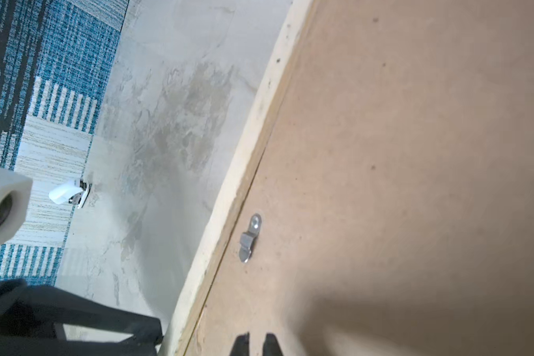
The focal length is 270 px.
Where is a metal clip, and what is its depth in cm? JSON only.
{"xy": [250, 235], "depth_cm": 14.0}
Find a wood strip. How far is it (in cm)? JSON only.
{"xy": [234, 189], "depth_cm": 15.6}
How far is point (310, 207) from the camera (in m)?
0.115
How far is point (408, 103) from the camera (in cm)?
9.0
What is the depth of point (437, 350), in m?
0.077
